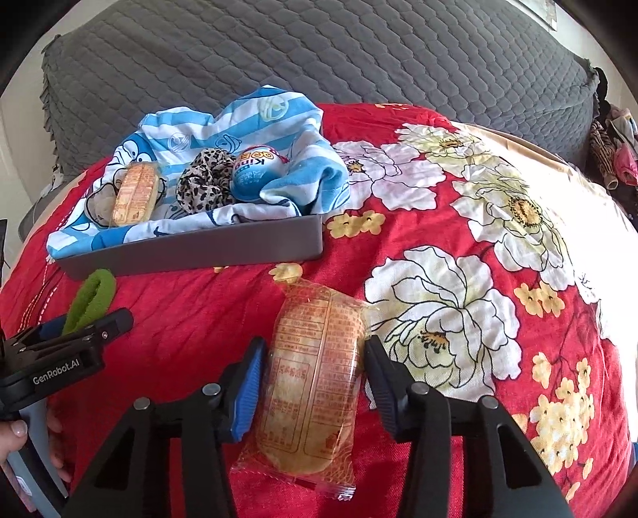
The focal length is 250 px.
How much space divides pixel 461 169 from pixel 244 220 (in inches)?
9.27

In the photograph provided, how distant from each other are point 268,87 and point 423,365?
12.86 inches

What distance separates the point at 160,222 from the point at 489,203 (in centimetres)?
28.0

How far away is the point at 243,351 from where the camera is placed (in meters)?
0.128

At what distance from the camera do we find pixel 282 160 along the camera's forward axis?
194 mm

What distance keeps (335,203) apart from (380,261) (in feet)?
0.149

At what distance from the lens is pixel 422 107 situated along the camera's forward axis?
0.371m

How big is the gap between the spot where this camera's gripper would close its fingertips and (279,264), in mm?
67

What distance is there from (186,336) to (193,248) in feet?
0.200

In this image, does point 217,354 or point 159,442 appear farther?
point 217,354

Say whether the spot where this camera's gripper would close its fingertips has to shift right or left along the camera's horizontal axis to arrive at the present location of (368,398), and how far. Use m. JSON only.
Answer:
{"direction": "right", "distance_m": 0.024}

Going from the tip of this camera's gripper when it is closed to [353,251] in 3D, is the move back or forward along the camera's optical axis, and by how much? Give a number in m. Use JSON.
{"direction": "forward", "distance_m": 0.031}

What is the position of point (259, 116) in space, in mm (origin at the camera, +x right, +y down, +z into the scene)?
(-71, -200, 248)

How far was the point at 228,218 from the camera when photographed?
0.141m

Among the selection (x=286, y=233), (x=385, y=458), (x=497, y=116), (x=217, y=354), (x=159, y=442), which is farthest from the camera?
(x=497, y=116)

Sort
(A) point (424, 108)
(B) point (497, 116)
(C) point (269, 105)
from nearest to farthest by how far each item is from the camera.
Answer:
(C) point (269, 105), (A) point (424, 108), (B) point (497, 116)

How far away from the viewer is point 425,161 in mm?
231

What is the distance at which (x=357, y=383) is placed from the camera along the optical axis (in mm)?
97

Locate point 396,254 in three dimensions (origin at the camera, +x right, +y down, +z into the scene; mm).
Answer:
(52, -16, 151)

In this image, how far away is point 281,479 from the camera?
0.079 metres

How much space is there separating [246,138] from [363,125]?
170mm

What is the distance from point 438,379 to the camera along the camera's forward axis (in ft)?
0.348

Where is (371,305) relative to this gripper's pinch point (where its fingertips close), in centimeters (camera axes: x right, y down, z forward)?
(3.0, -2.2, 0.7)

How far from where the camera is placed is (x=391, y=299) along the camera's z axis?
0.447 ft

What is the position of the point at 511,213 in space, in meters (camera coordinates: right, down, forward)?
(0.182, -0.061, 0.169)

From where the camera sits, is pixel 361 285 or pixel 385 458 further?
pixel 361 285

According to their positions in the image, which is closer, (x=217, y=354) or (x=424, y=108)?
(x=217, y=354)
